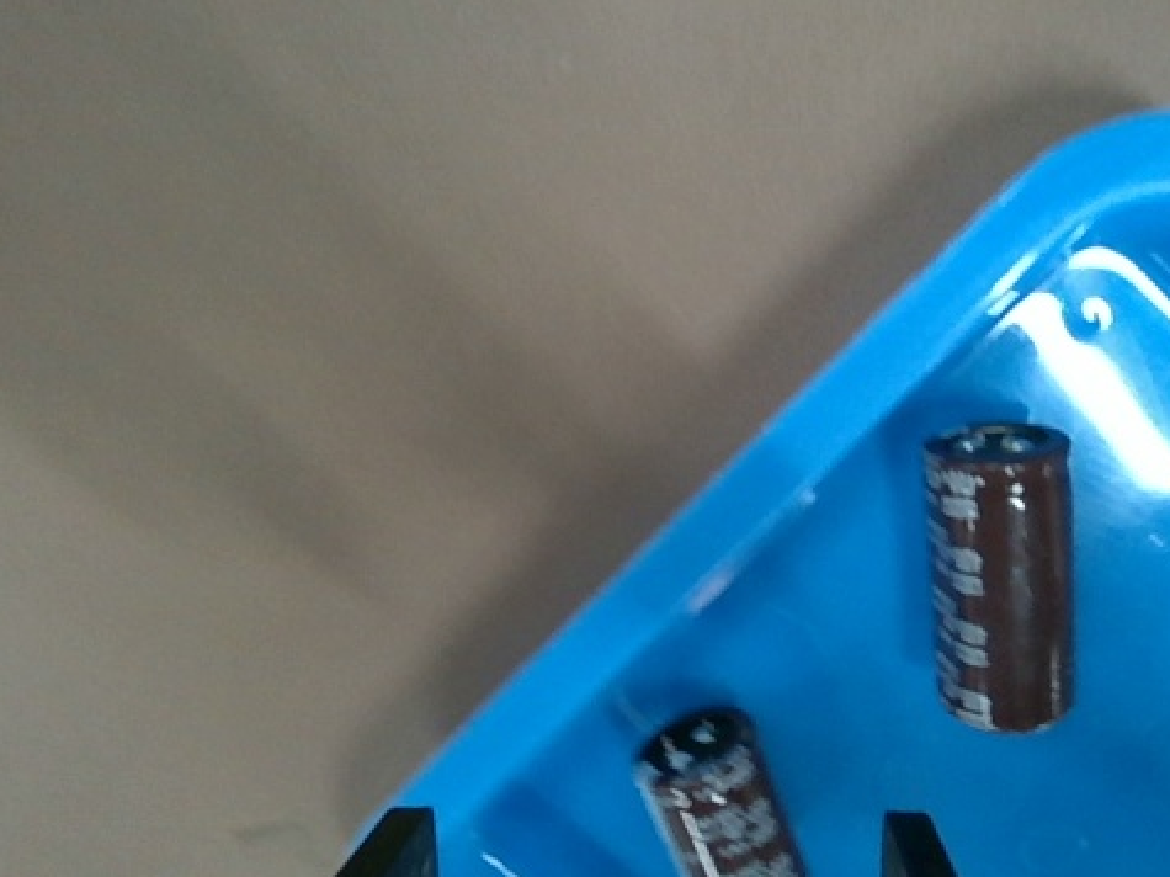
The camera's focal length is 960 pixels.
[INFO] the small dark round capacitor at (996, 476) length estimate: 6.5 cm.
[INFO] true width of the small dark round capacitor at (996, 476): 2.7 cm.
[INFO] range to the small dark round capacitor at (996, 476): 18.3 cm.
